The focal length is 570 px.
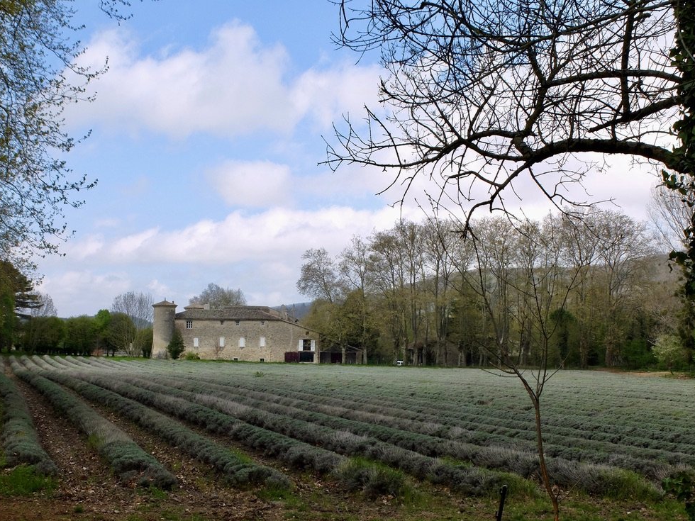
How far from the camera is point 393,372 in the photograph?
40168 millimetres

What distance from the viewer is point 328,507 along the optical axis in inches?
299

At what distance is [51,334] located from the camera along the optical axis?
218 ft

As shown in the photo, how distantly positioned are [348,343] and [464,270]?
5726 cm

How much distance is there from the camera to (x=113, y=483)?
834 cm

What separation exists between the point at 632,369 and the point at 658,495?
4283 centimetres

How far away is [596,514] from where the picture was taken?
290 inches

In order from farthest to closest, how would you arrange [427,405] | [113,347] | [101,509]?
[113,347] > [427,405] > [101,509]

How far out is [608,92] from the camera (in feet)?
15.4

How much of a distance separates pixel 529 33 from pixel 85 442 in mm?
11490

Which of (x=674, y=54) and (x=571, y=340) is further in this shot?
(x=571, y=340)

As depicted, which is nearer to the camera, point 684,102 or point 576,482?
point 684,102

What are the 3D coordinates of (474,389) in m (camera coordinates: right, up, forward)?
(5.07, -5.17, 22.94)

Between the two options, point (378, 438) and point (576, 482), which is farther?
point (378, 438)

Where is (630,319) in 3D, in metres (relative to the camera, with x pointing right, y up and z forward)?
(23.13, -4.83, 47.15)

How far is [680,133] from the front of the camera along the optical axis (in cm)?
422

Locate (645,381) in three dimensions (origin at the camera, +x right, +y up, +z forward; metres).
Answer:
(16.97, -6.87, 32.80)

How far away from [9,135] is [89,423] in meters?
6.69

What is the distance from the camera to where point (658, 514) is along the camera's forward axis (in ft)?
24.4

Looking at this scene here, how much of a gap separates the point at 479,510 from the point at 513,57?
5763mm

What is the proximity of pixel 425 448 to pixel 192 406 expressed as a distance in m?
7.37

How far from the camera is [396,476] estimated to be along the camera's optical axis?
8282 mm

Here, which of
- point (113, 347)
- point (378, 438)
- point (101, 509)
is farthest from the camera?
point (113, 347)
